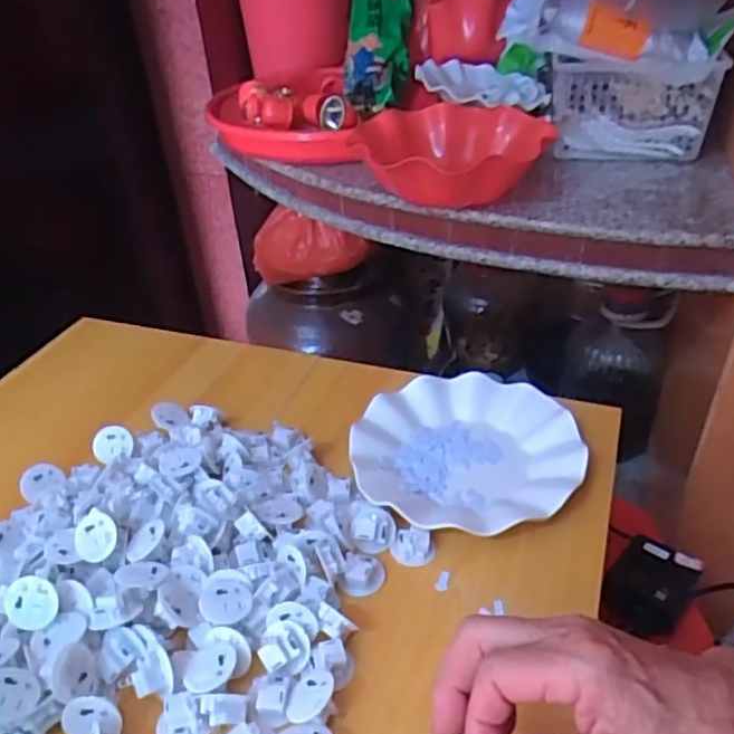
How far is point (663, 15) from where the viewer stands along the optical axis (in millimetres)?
801

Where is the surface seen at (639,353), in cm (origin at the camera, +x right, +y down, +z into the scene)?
(42.6, -2.0, 106.6)

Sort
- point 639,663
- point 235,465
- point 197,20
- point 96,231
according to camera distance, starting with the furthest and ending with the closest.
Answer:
point 96,231
point 197,20
point 235,465
point 639,663

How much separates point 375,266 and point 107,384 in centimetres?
56.3

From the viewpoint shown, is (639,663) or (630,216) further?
(630,216)

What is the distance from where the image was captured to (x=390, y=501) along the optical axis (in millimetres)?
499

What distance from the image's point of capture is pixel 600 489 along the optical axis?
0.522m

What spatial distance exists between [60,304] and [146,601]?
93.2 centimetres

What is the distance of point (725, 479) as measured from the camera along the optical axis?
815 millimetres

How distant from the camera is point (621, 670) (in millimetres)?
270

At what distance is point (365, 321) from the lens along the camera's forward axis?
1.176 m

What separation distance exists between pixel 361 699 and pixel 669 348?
0.845m

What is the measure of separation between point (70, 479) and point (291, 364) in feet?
0.790

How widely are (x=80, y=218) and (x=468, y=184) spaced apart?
28.34 inches

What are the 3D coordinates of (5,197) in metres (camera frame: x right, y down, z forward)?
(-0.552, -0.257, 1.066)

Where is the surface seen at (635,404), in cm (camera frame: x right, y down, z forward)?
(44.5, 6.4, 112.5)

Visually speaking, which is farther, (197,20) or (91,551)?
(197,20)

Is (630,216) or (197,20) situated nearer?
(630,216)

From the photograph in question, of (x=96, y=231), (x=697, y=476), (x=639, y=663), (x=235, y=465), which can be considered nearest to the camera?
(x=639, y=663)

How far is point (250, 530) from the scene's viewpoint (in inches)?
18.65

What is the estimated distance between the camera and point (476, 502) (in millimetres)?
516

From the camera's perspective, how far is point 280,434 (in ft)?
1.914

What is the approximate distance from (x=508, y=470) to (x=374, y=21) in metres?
0.717
